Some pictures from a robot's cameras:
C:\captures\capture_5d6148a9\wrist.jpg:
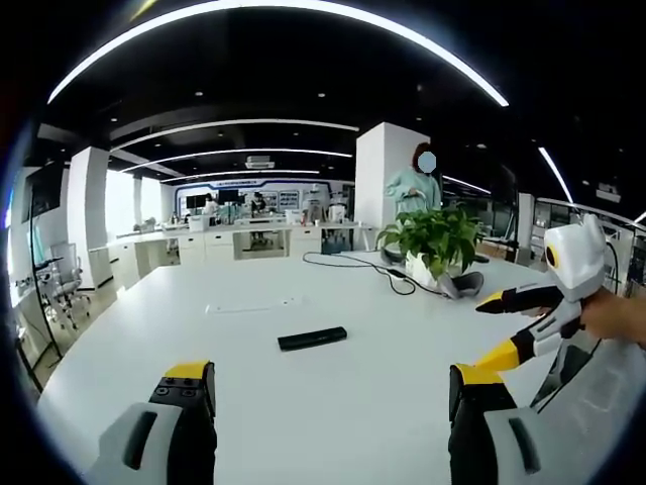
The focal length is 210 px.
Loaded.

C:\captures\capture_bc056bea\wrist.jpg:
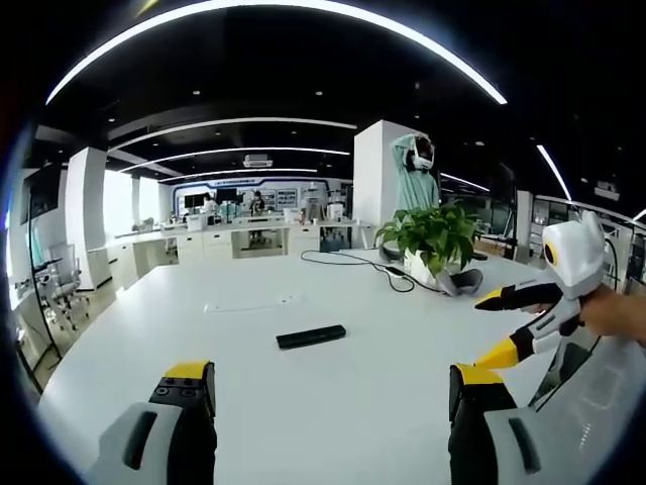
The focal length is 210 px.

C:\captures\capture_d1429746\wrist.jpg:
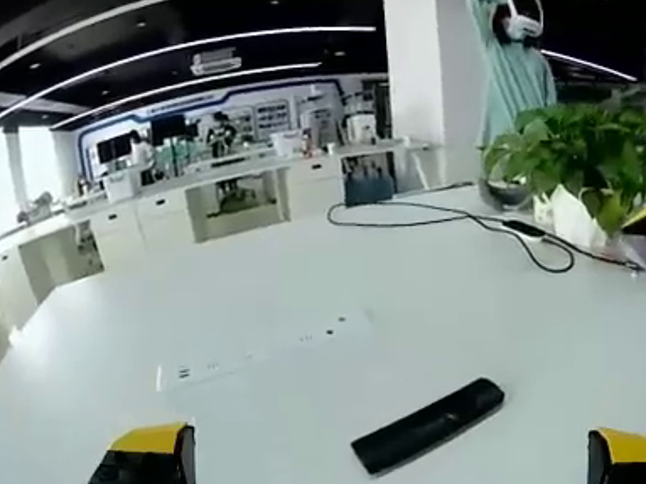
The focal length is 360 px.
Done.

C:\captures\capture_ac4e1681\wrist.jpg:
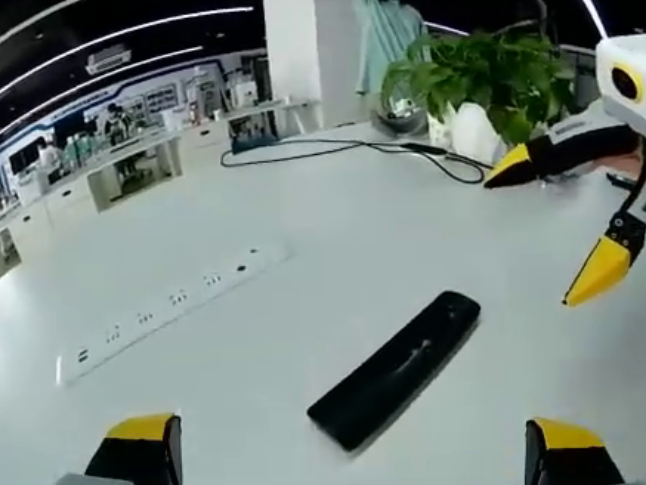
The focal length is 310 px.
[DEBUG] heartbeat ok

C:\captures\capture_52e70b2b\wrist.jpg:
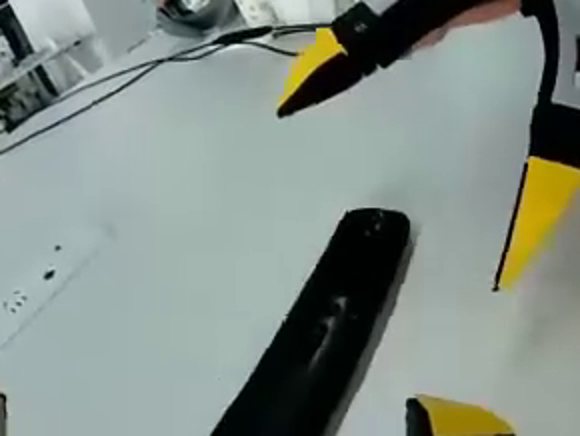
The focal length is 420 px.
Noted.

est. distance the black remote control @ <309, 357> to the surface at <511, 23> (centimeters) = 43.9
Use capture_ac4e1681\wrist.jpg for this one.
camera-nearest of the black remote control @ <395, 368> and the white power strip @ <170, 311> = black remote control
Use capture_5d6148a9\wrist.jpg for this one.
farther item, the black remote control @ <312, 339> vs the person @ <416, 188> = person
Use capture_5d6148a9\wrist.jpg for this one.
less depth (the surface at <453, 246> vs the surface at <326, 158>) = surface at <453, 246>
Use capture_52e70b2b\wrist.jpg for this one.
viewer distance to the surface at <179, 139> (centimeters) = 40.3
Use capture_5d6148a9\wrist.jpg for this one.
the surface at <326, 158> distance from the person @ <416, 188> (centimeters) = 437.9
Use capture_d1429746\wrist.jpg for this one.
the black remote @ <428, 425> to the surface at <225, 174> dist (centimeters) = 267.4
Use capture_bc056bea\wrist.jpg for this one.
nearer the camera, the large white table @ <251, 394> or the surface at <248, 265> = large white table @ <251, 394>
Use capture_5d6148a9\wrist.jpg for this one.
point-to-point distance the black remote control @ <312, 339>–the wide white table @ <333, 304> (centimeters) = 20.5
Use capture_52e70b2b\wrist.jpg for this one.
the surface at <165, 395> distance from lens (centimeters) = 18.1
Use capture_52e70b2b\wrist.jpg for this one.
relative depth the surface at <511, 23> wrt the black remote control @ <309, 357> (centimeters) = 23.4
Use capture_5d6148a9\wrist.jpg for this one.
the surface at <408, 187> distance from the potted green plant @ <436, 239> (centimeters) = 108.9
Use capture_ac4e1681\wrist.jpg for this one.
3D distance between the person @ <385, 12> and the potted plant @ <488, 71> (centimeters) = 109.8
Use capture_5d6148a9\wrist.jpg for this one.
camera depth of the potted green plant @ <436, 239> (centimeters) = 66.1
